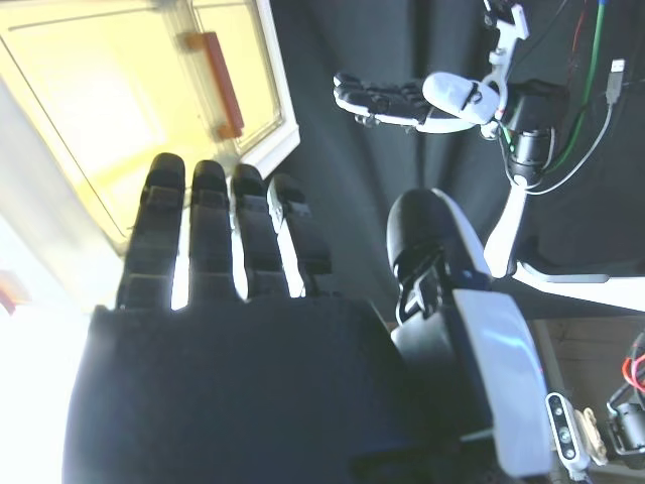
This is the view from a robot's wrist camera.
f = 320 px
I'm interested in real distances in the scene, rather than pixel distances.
how far is it pixel [368, 148] to pixel [359, 151]
A rough figure will do.
roughly 2 centimetres
Which one is deeper in the image, pixel [368, 242] or pixel [359, 151]?
pixel [368, 242]
Depth of pixel [484, 233] from the viewer? A rough figure will do.
roughly 82 centimetres
What depth does the camera see pixel [382, 155] at? A rough figure will do.
roughly 69 centimetres
Pixel [484, 233] from pixel [382, 155], distance? A rough figure will do.
roughly 35 centimetres
Looking at this photo, what's the depth of pixel [368, 148]? A rough figure will do.
roughly 68 centimetres
